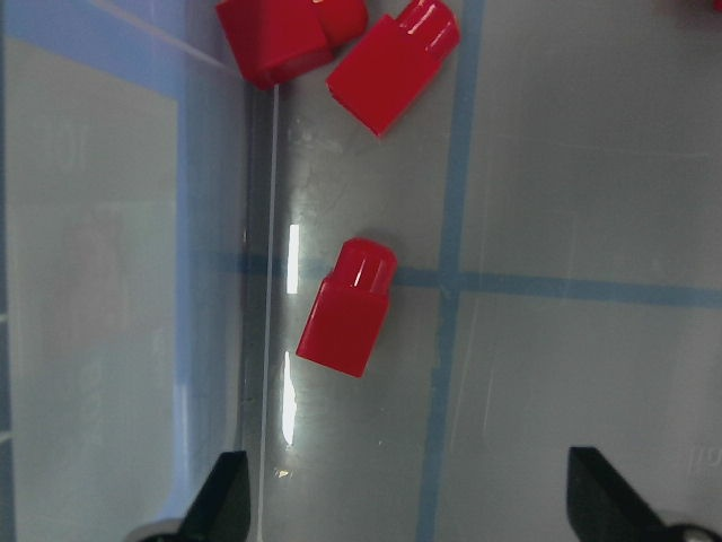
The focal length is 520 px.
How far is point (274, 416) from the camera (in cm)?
27.1
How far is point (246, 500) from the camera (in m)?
0.14
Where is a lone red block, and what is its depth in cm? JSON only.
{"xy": [346, 309], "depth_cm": 22.5}
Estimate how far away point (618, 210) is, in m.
0.25
